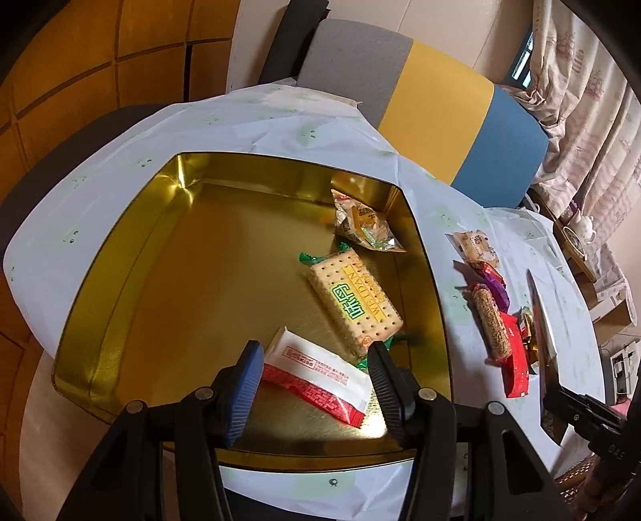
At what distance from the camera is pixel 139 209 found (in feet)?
0.611

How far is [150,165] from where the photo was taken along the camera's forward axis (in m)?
0.280

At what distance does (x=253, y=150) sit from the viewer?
0.332 meters

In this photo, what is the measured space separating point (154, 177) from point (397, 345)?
291 millimetres

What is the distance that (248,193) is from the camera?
278 millimetres

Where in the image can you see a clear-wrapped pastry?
(363,223)

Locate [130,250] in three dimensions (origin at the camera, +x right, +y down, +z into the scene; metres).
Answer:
(-0.176, -0.028, 0.185)

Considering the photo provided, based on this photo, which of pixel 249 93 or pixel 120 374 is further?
pixel 249 93

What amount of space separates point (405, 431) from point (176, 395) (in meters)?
0.160

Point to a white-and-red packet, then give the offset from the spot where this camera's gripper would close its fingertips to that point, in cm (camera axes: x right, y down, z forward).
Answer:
[321,373], offset (0.4, 3.1, 3.4)

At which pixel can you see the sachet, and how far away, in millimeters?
(516, 360), 217 millimeters

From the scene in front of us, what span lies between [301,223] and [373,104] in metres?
0.819

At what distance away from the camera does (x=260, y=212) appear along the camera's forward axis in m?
0.264

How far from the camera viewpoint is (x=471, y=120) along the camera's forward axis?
673 millimetres

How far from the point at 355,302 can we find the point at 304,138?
328mm

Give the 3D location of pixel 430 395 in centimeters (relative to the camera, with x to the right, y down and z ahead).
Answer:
(4.0, 4.0, 7.2)

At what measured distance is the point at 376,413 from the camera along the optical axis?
17.2 centimetres

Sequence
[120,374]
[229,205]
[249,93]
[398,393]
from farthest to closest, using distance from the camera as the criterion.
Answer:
[249,93]
[229,205]
[120,374]
[398,393]

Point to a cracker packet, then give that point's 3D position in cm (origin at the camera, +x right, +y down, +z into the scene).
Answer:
(355, 297), at (3.3, 1.4, 20.2)

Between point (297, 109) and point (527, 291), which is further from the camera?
point (297, 109)

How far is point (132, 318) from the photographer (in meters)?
0.169

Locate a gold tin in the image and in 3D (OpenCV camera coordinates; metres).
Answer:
[132,289], at (-0.168, 0.008, 0.182)
